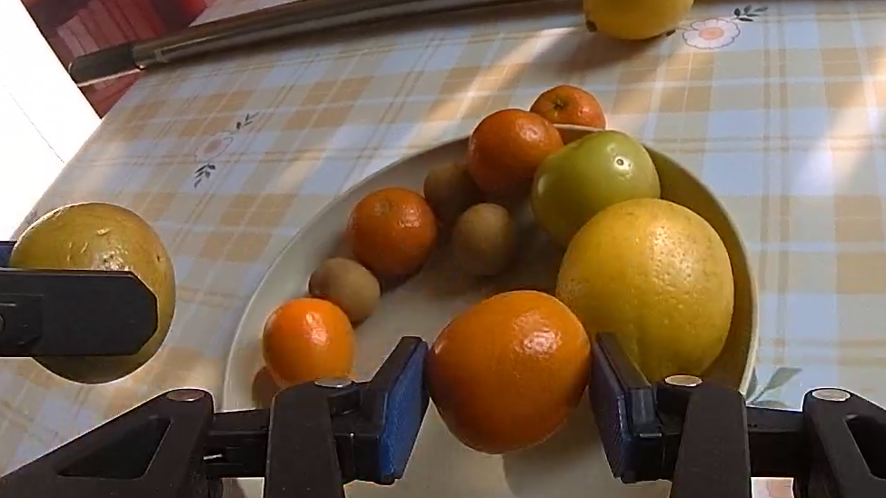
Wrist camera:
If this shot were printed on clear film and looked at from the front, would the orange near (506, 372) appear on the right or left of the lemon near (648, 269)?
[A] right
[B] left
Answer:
B
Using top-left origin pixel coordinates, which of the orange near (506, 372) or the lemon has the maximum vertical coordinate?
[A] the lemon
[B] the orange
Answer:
B
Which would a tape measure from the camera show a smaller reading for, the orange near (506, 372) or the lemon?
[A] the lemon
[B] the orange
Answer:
B
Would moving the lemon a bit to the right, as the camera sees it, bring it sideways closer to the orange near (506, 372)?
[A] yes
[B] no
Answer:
B
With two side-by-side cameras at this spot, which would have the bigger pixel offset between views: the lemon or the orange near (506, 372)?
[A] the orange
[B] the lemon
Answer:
A
